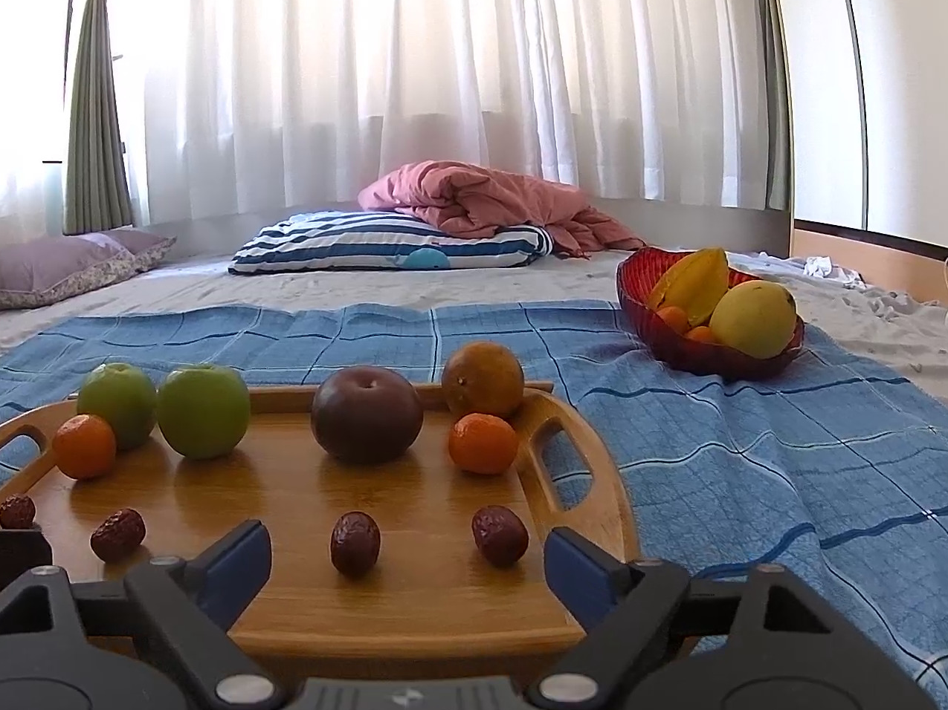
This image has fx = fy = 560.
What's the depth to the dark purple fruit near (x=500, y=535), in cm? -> 21.7
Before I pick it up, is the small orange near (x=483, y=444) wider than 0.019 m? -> yes
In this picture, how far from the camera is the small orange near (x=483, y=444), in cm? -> 28.6
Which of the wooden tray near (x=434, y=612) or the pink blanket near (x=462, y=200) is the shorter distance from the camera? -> wooden tray
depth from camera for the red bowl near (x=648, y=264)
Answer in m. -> 0.581
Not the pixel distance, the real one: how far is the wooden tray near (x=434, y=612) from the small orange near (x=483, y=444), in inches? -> 4.2
